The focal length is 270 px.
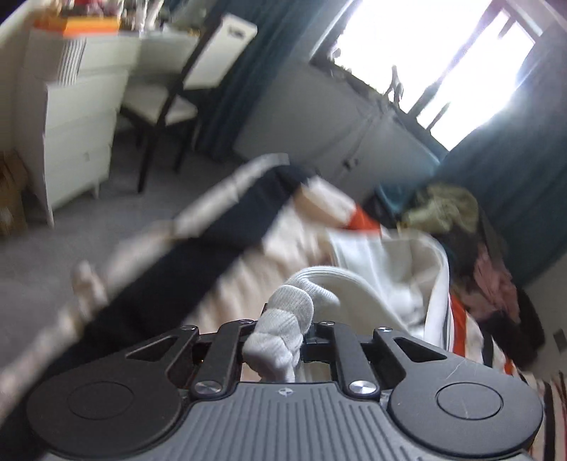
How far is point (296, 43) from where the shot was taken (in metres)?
1.371

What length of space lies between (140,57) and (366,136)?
1391mm

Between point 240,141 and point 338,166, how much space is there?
76.4 centimetres

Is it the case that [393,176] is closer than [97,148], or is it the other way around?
[97,148]

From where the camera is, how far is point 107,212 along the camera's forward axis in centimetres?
100.5

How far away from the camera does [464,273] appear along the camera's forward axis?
1.260 m

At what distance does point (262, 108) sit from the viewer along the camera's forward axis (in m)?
1.705

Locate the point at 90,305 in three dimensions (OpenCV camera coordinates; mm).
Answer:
(-207, 59, 212)

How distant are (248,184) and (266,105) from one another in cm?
149.9

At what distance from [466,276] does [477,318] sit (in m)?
0.257

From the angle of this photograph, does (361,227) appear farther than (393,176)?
No

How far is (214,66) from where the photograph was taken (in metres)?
1.008

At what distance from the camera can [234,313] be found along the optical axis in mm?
303

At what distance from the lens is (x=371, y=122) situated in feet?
4.838

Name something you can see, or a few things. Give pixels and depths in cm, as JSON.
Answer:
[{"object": "striped blanket", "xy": [227, 248], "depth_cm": 35.1}]

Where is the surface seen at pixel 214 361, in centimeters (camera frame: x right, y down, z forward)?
(-2.3, 3.4, 7.3)

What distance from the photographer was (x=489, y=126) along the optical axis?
1178mm

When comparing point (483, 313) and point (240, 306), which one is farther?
point (483, 313)
